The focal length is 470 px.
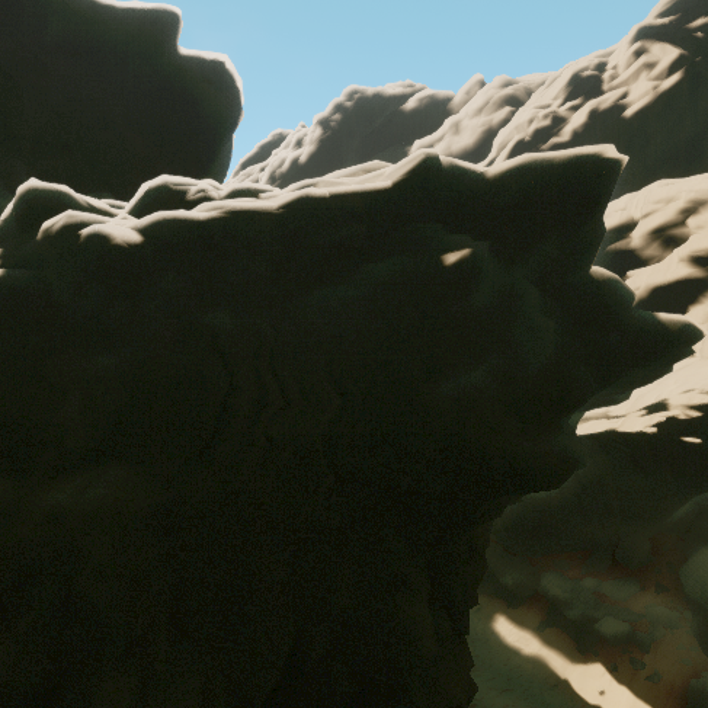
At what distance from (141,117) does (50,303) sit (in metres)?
33.1

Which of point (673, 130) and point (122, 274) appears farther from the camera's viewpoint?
point (673, 130)

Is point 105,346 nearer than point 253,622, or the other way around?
point 253,622

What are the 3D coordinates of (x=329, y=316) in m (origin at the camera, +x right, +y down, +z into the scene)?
(-0.47, -0.71, 9.02)

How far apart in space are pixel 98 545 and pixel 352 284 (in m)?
6.21

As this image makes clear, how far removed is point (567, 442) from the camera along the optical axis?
908 centimetres

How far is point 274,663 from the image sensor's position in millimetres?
7649

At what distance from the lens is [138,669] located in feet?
22.6

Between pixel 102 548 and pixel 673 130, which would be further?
pixel 673 130

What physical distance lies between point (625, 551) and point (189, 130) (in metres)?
41.4

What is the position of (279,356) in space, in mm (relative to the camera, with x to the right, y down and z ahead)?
(-1522, 78, 9656)

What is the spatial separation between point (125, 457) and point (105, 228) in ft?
14.6

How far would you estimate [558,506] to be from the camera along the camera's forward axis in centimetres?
2432

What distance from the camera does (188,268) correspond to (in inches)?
345

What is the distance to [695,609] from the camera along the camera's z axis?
16.8 metres

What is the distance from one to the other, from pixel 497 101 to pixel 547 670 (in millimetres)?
72311

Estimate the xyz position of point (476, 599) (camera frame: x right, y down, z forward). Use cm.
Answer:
(266, 535, 981)

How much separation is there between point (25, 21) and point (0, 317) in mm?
32502

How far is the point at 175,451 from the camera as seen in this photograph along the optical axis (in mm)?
9742

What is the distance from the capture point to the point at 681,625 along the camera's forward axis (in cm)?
1925

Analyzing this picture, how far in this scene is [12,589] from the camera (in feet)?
22.5

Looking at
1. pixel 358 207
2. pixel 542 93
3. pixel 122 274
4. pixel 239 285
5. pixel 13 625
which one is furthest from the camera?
pixel 542 93

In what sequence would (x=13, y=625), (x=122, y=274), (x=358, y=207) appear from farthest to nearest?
(x=358, y=207), (x=122, y=274), (x=13, y=625)
